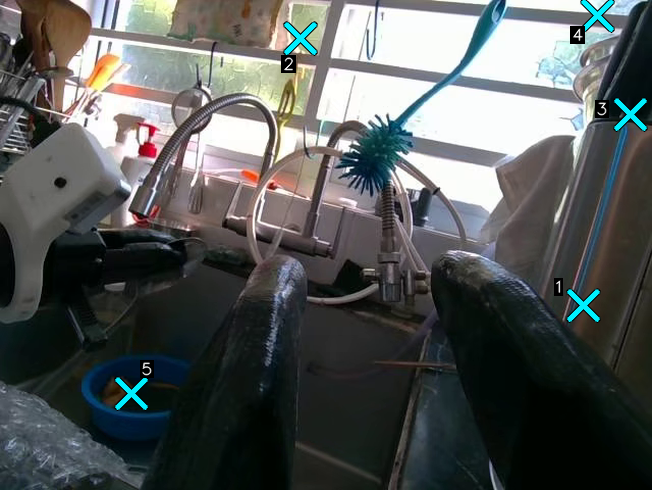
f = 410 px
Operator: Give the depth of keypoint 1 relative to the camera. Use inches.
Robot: 10.5 inches
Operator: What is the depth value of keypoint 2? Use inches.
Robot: 27.2 inches
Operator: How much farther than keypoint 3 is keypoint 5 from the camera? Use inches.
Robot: 11.7 inches
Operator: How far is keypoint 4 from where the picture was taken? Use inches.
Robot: 21.0 inches
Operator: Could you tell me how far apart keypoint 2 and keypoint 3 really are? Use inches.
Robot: 21.8 inches
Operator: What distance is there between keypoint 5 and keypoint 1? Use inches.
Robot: 22.8 inches
